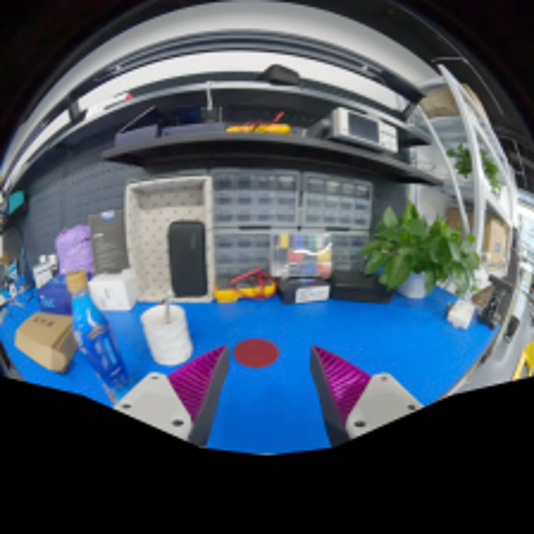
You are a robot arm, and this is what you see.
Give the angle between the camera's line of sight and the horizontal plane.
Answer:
18°
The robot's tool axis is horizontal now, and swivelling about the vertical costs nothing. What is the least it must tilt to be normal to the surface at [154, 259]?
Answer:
3°
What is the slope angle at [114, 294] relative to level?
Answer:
89°
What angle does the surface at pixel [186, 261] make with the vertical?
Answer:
1°
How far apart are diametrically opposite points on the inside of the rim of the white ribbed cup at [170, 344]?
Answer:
3 inches
